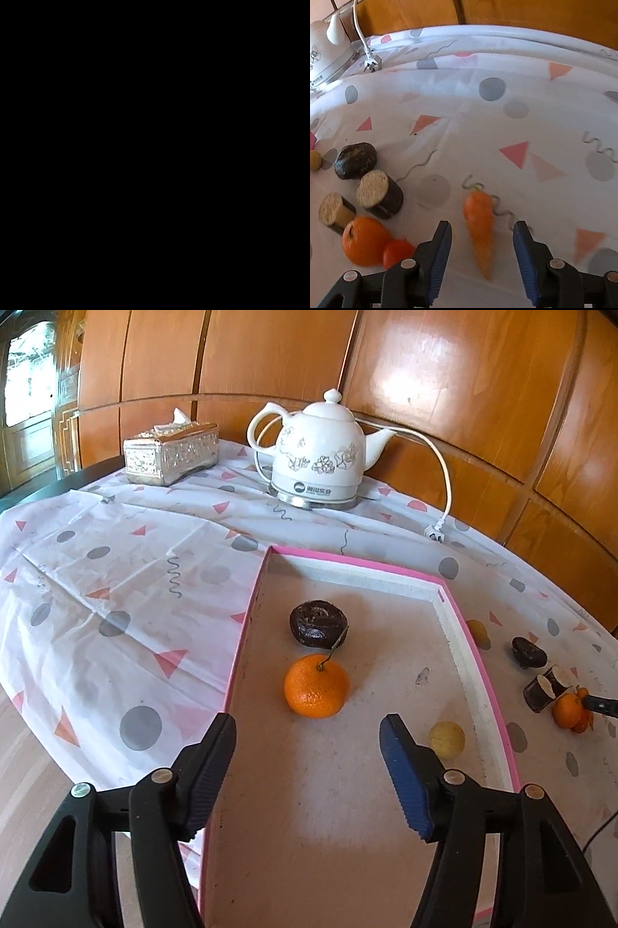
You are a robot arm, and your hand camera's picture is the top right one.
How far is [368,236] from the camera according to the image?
0.383ft

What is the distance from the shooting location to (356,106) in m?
0.262

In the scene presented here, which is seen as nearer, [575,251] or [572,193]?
[575,251]

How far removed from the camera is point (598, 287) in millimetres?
52

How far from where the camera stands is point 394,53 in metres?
0.353

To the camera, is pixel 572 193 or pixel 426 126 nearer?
pixel 572 193

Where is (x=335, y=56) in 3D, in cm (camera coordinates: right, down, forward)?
(-30.7, -23.7, 35.4)

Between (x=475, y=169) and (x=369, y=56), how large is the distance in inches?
11.93

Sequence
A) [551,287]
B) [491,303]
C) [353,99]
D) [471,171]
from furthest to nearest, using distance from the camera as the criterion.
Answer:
1. [353,99]
2. [471,171]
3. [491,303]
4. [551,287]

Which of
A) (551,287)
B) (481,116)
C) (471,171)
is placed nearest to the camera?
(551,287)

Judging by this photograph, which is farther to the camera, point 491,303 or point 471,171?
point 471,171

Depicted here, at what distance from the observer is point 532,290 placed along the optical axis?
0.061m

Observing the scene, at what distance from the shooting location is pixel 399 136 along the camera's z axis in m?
0.207

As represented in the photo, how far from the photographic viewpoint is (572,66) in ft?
0.552

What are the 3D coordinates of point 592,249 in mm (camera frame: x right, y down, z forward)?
(91, 67, 107)

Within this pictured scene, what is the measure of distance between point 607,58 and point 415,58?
0.305 metres

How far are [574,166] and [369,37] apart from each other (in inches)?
21.00

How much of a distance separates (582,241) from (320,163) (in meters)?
0.289

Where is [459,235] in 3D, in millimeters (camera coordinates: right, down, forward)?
(-4, 60, 136)

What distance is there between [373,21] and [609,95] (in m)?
0.502

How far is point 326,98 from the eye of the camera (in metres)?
0.290

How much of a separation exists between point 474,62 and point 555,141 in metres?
0.129

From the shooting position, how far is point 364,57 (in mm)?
403
